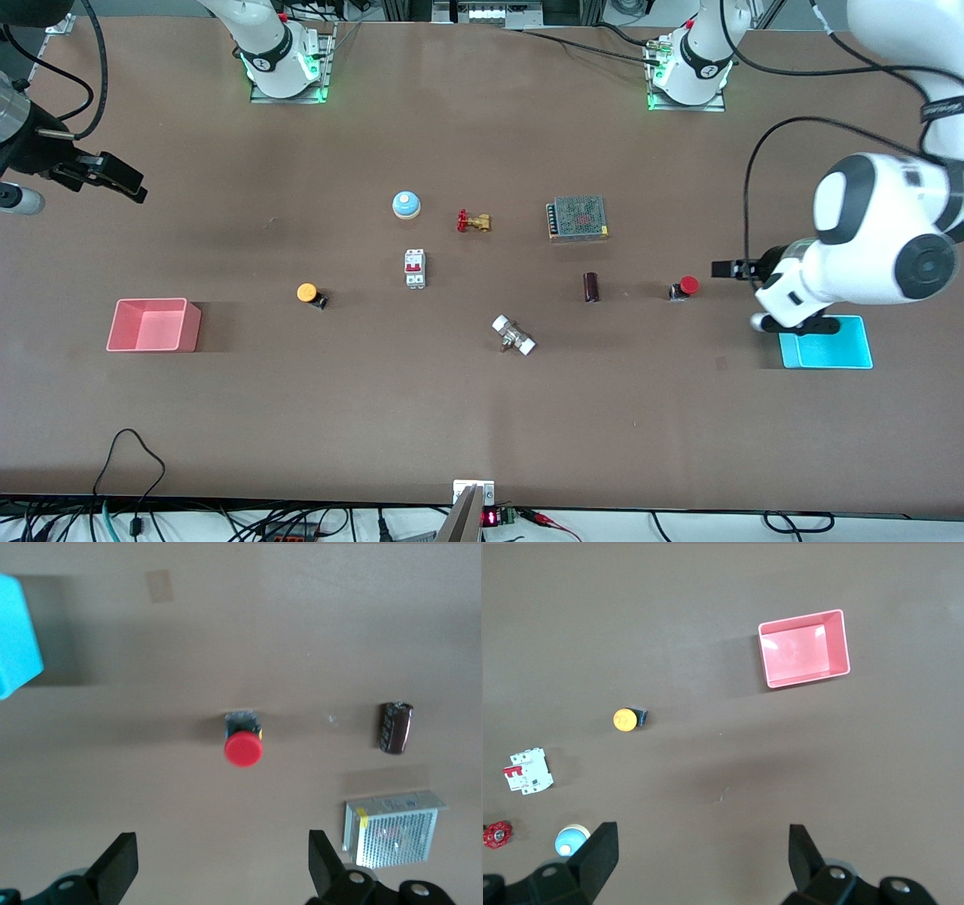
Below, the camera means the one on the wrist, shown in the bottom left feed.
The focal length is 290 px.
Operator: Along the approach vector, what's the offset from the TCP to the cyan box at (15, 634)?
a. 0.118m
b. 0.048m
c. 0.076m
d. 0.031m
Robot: a. 0.118m
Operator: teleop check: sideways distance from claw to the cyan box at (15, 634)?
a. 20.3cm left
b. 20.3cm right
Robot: a. 20.3cm left
